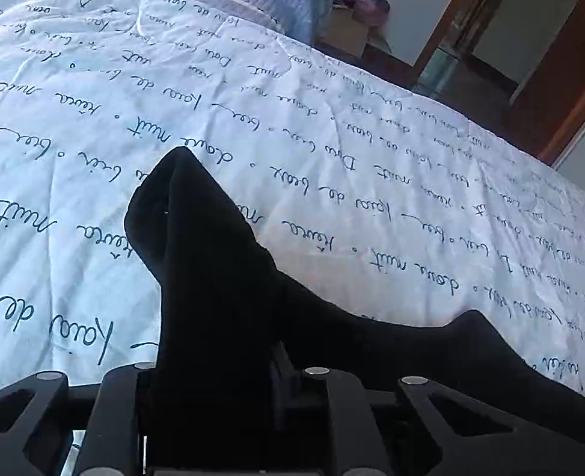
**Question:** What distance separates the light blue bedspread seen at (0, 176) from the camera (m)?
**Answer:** About 0.261 m

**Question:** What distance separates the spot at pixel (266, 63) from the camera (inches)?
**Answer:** About 21.5 in

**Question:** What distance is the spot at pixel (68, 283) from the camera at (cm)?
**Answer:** About 23.7 cm

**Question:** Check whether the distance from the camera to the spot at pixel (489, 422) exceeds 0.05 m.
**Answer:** Yes

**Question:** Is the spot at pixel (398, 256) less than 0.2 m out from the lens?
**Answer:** No

